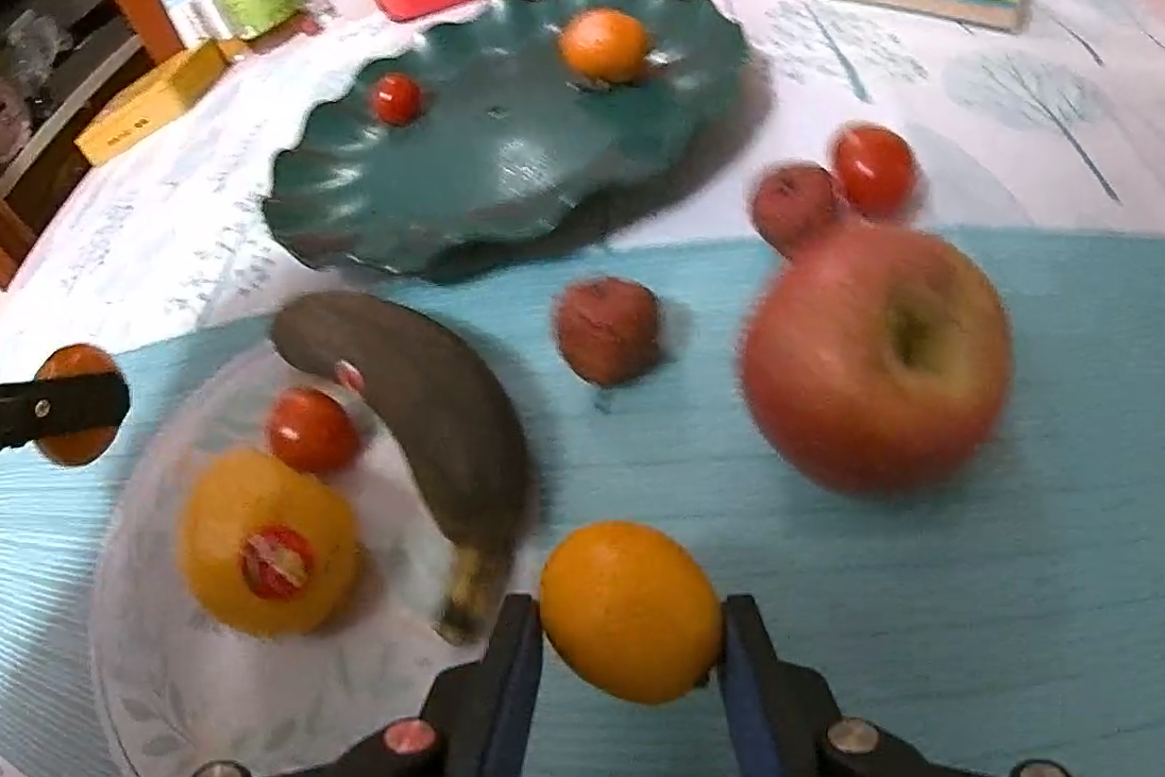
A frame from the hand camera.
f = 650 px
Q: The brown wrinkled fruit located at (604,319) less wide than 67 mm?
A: Yes
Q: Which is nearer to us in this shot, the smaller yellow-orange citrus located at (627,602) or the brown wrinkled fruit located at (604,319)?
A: smaller yellow-orange citrus
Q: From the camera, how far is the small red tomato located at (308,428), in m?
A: 0.187
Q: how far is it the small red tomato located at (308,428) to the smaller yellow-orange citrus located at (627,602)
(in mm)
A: 135
